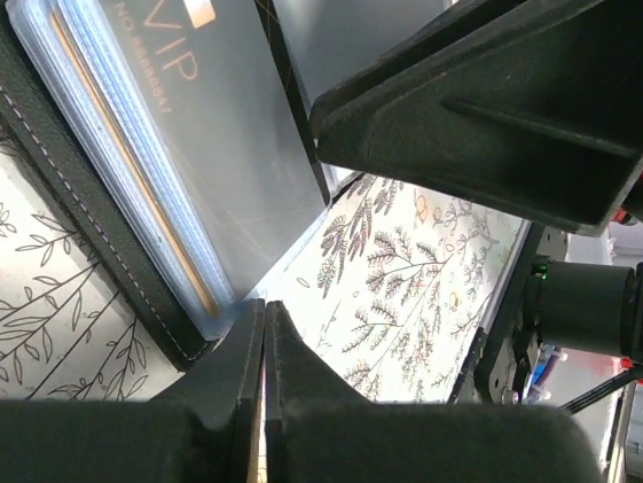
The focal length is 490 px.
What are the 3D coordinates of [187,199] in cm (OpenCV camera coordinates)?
(-3.3, -1.0, 11.9)

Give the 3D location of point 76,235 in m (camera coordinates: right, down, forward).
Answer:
(-0.058, -0.001, 0.111)

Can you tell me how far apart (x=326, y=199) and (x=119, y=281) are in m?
0.08

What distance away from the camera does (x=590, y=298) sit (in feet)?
1.13

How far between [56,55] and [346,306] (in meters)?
0.14

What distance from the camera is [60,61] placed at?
0.09m

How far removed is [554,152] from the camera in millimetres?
139

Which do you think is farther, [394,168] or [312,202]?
[312,202]

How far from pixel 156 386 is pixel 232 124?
74 mm

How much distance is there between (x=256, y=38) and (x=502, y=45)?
0.06 meters

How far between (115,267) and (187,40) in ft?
0.19

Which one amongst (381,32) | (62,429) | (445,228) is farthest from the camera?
(445,228)

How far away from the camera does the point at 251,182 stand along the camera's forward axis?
0.14m

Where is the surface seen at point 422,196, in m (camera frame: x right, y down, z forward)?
(0.049, -0.022, 0.252)

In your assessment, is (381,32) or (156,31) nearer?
(156,31)

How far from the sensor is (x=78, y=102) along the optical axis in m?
0.10

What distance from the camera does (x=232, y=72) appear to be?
128mm

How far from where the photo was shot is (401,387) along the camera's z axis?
24.6 cm

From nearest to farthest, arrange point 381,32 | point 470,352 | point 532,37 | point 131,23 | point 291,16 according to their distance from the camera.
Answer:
1. point 131,23
2. point 532,37
3. point 291,16
4. point 381,32
5. point 470,352

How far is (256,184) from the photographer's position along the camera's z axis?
0.463 ft

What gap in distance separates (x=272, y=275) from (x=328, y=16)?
0.09 metres

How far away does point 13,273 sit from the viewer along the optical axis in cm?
10.0
